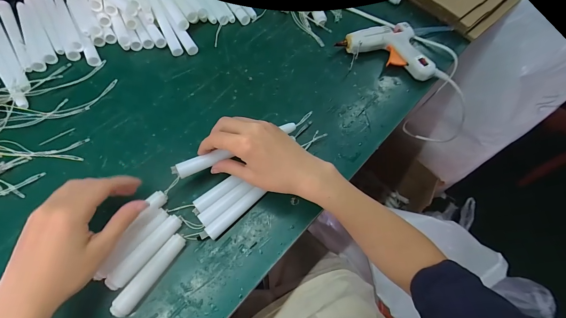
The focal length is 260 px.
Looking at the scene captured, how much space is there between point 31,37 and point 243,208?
415mm

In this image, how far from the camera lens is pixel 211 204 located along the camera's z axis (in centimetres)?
30.5

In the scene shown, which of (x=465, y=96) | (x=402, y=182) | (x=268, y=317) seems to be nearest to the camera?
(x=268, y=317)

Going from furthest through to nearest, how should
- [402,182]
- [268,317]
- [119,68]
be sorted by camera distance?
[402,182] > [268,317] > [119,68]

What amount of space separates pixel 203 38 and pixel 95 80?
172mm

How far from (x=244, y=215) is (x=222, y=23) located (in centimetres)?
31.5

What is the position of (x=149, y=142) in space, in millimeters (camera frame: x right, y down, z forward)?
(-177, -21, 350)

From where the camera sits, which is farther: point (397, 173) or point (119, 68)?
point (397, 173)

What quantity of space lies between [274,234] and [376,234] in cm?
11.3

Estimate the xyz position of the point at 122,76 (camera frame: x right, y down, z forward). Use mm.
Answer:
(-238, -122, 390)

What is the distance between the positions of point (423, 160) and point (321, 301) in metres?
0.64

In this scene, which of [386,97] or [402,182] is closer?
[386,97]

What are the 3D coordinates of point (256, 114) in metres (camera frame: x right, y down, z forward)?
(-0.037, -0.063, 0.373)

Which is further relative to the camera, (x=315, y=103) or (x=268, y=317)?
(x=268, y=317)

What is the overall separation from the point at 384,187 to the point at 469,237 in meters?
0.46

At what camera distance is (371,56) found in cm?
41.8

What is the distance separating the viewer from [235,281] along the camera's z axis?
0.29 m

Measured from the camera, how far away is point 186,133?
0.36m

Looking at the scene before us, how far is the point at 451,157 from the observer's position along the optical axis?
2.714 ft

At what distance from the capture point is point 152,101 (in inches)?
14.73

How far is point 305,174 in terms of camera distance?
0.26 meters

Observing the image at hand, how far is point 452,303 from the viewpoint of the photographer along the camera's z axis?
0.777 feet

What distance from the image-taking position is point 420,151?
0.89 meters
